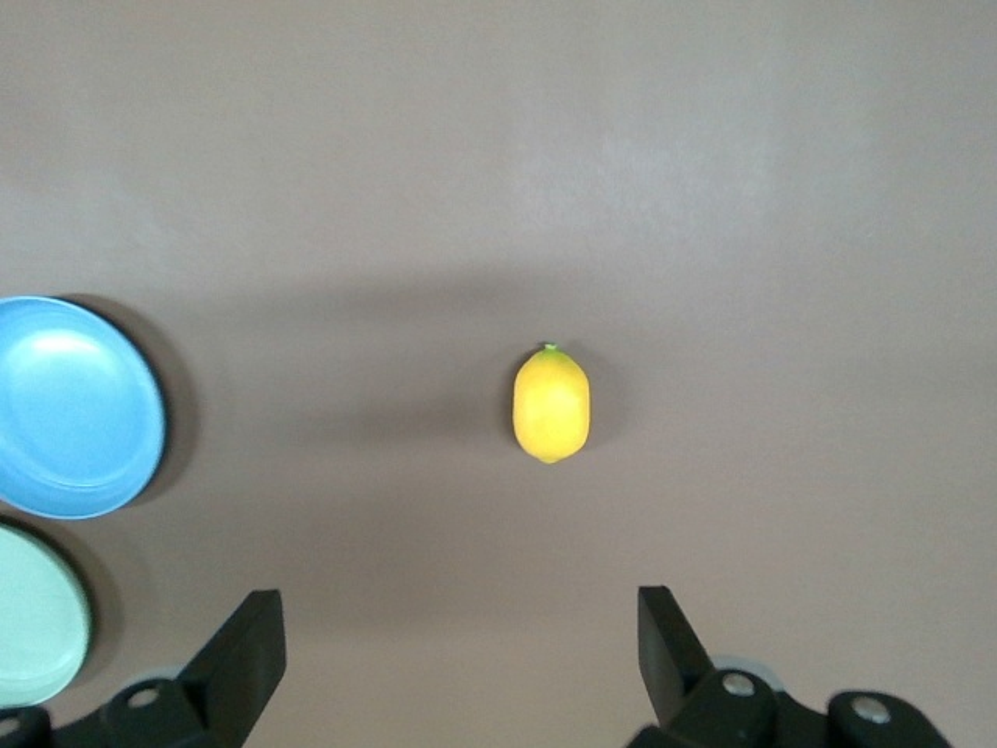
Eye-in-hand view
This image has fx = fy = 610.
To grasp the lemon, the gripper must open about 0.060 meters.
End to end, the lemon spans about 0.091 meters.
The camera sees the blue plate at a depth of 0.528 meters.
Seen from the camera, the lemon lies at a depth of 0.446 meters.
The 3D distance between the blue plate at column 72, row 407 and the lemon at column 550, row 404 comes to 0.424 meters.
